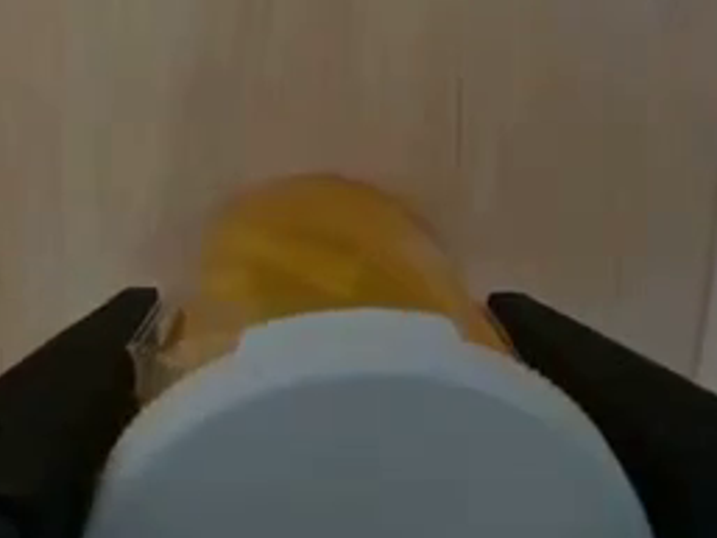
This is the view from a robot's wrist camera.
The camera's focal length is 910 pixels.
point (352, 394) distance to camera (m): 0.073
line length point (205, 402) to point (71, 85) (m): 0.071
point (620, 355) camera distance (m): 0.092
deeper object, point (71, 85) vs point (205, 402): point (71, 85)
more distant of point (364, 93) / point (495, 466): point (364, 93)
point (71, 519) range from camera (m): 0.068
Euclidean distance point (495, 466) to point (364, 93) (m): 0.069
